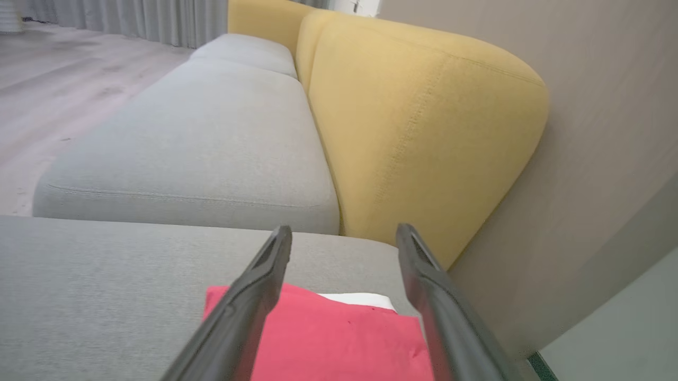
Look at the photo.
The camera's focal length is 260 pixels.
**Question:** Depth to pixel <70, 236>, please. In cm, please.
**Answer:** 30.2 centimeters

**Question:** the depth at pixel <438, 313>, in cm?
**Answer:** 7.0 centimeters

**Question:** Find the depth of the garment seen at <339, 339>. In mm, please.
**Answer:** 222 millimeters

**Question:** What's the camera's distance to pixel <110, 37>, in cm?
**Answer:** 255.7 centimeters

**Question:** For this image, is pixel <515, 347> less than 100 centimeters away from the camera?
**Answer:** yes

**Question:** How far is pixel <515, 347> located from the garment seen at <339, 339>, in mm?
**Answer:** 688 millimeters

